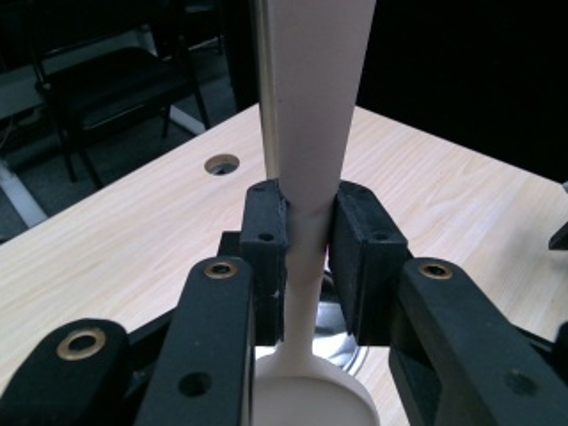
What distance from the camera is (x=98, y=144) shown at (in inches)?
66.91

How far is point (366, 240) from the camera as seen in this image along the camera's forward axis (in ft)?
0.262

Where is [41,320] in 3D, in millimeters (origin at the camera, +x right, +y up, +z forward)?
(-239, -106, 375)

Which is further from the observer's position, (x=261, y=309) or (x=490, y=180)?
(x=490, y=180)

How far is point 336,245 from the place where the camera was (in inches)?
3.91

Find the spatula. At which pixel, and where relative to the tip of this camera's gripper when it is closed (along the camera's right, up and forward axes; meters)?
[313, 178], offset (-0.002, 0.010, -0.019)

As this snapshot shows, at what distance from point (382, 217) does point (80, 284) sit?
40.0 centimetres

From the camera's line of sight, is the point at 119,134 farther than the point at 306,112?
Yes

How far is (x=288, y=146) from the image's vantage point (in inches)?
3.43

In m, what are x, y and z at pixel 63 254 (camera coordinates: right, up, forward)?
(-0.252, -0.048, 0.435)

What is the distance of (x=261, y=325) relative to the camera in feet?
0.277

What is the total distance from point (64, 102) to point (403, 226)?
3.509ft

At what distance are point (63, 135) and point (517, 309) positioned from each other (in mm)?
1370

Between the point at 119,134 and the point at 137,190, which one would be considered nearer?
the point at 137,190

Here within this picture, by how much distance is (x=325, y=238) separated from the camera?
10.6cm

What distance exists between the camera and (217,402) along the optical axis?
48mm

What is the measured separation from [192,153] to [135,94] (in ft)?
2.328

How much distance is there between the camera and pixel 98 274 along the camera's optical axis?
16.22 inches
